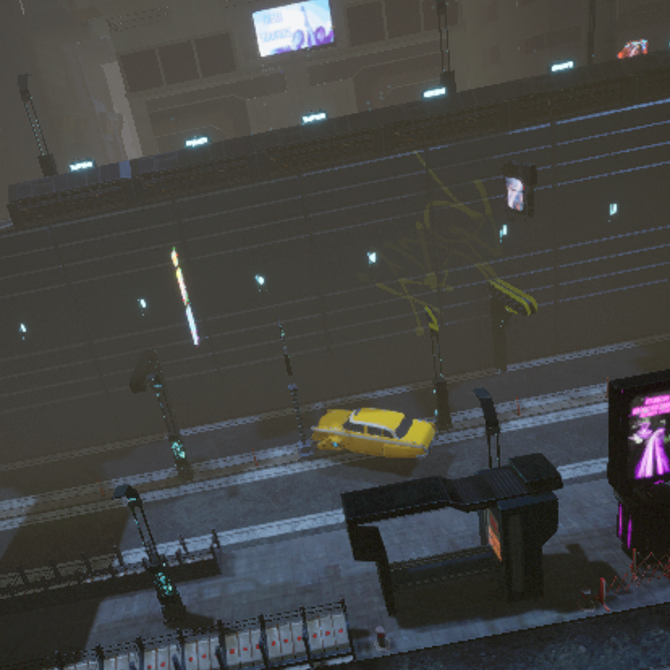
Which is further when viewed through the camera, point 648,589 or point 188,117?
point 188,117

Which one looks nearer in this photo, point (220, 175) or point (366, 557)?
point (366, 557)

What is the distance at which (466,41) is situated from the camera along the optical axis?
44782 millimetres

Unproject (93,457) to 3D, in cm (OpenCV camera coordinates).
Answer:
(-1283, 642, 2636)

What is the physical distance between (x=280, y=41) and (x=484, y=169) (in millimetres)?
19027

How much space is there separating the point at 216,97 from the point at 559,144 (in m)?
22.9

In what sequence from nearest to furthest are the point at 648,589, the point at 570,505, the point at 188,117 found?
the point at 648,589 → the point at 570,505 → the point at 188,117

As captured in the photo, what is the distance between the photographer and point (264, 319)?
1029 inches

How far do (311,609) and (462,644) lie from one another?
446 cm

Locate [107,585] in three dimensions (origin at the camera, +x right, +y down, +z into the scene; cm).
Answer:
(-802, 874, 1771)

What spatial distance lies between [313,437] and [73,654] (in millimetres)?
11700

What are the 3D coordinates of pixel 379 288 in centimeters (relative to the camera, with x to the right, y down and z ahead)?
(213, -238, 2647)

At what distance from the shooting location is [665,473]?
15.7 metres

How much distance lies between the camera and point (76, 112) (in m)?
39.2

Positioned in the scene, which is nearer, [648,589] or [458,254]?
[648,589]

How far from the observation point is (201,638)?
52.3ft

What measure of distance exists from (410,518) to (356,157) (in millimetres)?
16283

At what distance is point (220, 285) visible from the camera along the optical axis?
25.4 metres

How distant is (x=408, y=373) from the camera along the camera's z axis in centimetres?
2870

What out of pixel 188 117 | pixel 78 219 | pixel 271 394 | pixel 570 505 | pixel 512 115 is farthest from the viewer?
pixel 188 117

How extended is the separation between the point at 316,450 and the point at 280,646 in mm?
9921

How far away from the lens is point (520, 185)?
23.6 meters

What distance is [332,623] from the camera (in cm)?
1522
